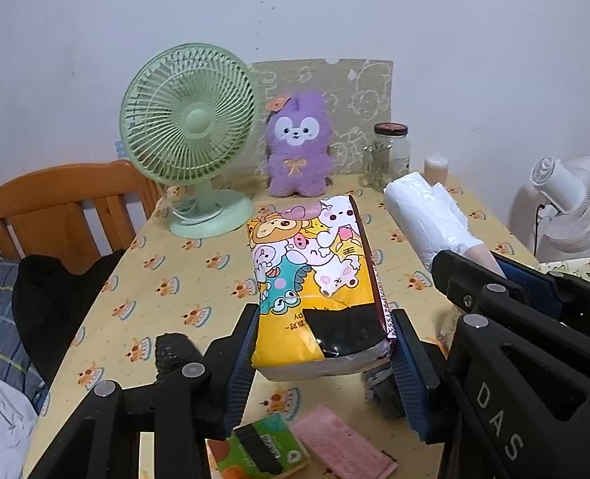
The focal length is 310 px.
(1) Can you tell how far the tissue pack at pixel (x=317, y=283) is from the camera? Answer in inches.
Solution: 4.4
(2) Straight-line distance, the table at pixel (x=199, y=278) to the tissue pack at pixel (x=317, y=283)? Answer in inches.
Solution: 14.5
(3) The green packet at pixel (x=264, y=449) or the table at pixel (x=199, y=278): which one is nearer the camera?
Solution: green packet
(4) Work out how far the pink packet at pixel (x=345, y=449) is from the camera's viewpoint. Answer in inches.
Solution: 8.5
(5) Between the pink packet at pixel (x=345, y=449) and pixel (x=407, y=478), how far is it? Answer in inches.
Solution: 2.4
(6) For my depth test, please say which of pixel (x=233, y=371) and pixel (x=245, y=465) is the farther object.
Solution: pixel (x=245, y=465)
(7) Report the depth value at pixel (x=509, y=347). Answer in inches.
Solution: 2.2
